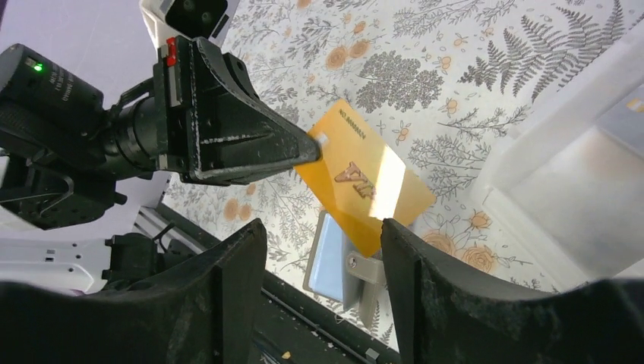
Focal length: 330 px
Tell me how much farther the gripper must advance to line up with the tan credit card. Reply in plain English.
The gripper's remaining advance to be level with the tan credit card is 4.3 centimeters.
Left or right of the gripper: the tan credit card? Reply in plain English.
Aligning the TCP with the tan credit card requires a shift to the right.
